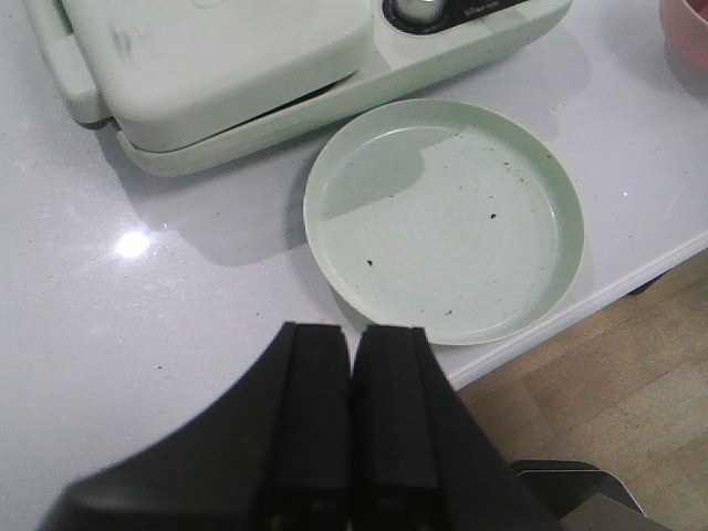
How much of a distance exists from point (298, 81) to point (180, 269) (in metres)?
0.141

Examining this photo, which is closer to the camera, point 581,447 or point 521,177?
point 521,177

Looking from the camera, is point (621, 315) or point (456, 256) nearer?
point (456, 256)

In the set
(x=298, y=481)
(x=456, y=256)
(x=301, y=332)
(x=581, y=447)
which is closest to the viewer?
(x=298, y=481)

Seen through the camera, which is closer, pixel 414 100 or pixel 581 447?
pixel 414 100

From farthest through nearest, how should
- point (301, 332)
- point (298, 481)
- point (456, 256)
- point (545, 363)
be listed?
point (545, 363) > point (456, 256) > point (301, 332) > point (298, 481)

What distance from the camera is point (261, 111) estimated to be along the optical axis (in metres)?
0.327

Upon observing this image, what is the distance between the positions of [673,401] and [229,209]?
1.045m

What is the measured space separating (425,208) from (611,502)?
2.117 ft

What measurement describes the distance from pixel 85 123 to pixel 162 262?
95 millimetres

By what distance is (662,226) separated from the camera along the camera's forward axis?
0.384m

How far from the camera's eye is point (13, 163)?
38.0 cm

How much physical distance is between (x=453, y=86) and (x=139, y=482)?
0.409 m

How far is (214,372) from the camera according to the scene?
12.71 inches

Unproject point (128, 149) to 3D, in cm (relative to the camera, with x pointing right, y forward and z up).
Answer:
(-13.4, 32.4, 5.4)

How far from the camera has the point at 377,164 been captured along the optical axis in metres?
0.388

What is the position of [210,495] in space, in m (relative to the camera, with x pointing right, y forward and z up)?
(-0.017, 0.063, -0.029)

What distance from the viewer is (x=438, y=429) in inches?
3.23

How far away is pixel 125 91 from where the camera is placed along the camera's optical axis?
297 mm

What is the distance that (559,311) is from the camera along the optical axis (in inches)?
13.78

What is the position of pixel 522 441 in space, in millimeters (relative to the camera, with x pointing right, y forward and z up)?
(313, 1019, -375)

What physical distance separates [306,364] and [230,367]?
9.53 inches

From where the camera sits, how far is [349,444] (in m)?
0.079
